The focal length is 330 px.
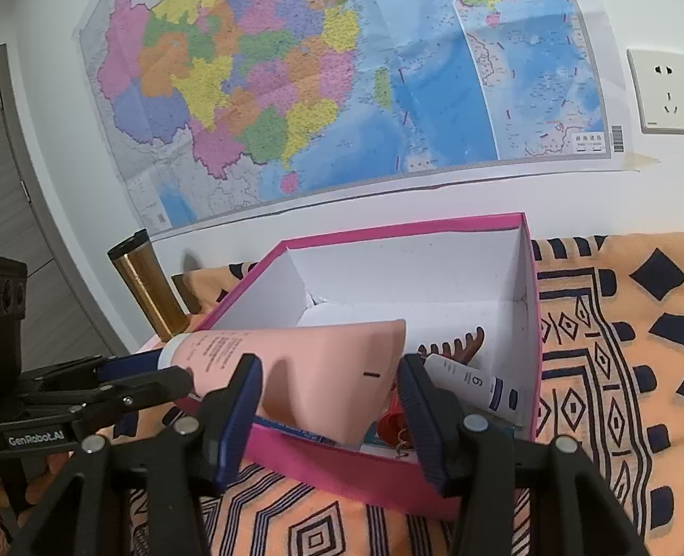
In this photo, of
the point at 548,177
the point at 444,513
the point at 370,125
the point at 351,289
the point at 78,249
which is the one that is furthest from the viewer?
the point at 78,249

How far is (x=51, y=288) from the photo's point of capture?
978 mm

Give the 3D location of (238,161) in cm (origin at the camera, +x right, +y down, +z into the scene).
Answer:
(-15.5, -17.8, 45.7)

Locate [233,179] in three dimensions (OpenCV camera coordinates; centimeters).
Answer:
(-17.1, -15.6, 48.4)

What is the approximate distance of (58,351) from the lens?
3.231 feet

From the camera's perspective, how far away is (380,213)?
0.41 metres

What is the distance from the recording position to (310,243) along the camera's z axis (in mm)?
398

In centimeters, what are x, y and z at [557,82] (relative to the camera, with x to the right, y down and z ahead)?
(21.3, -19.0, 22.4)

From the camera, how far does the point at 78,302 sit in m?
1.09

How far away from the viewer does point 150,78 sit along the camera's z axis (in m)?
0.44

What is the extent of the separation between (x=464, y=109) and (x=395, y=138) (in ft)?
0.28

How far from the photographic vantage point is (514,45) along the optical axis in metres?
0.23

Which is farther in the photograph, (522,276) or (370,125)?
(370,125)

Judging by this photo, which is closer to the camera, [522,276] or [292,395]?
[292,395]

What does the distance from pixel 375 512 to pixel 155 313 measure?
0.49 m

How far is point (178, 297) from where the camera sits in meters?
0.74

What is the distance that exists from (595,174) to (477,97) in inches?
5.86

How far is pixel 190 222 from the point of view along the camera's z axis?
23.56 inches

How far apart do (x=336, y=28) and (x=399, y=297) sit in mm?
327

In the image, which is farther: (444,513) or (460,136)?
(460,136)

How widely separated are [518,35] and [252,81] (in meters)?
0.33

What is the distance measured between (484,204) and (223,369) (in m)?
0.31

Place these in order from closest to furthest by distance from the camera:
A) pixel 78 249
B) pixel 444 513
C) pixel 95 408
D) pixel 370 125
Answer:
pixel 95 408
pixel 444 513
pixel 370 125
pixel 78 249
